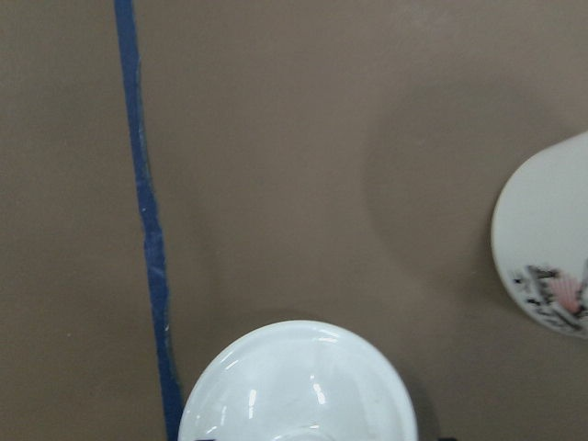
| depth of the lid at pixel (299, 387) | 194mm |
| lens-to-pixel (438, 71) distance | 224mm |
| pixel (179, 366) / the lid at pixel (299, 387) distance | 58mm |
| pixel (358, 270) z distance from camera | 213mm |
| pixel (179, 366) z-depth | 203mm |
